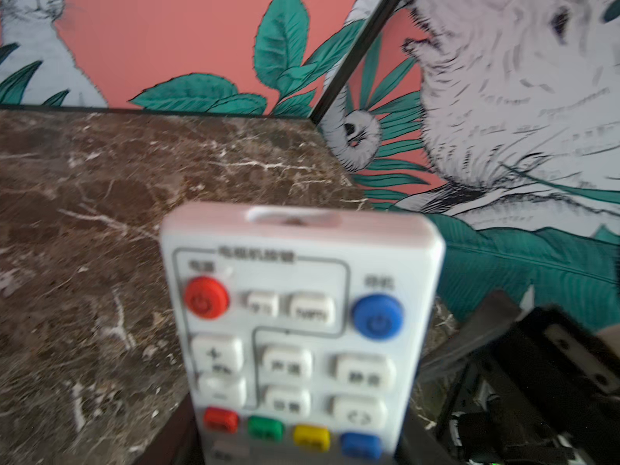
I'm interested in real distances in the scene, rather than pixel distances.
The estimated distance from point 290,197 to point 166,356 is 36.6 cm.
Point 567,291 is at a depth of 59.6 cm.
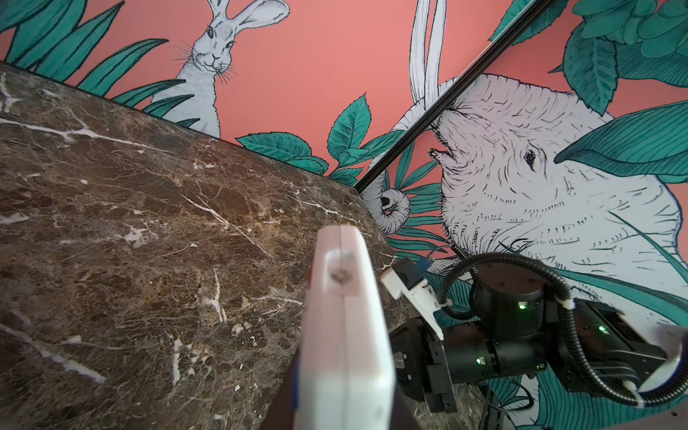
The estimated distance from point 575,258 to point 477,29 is 64.5 cm.
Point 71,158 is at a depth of 29.2 cm.
